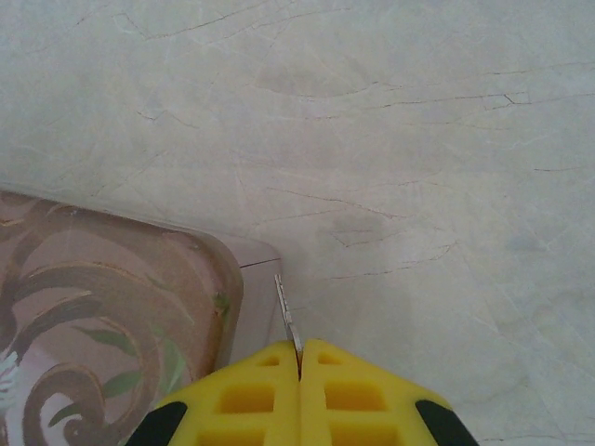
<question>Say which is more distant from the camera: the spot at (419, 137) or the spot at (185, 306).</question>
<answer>the spot at (419, 137)</answer>
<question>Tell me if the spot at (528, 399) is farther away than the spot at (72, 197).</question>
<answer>no</answer>
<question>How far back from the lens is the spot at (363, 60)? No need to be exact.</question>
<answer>around 16 centimeters</answer>
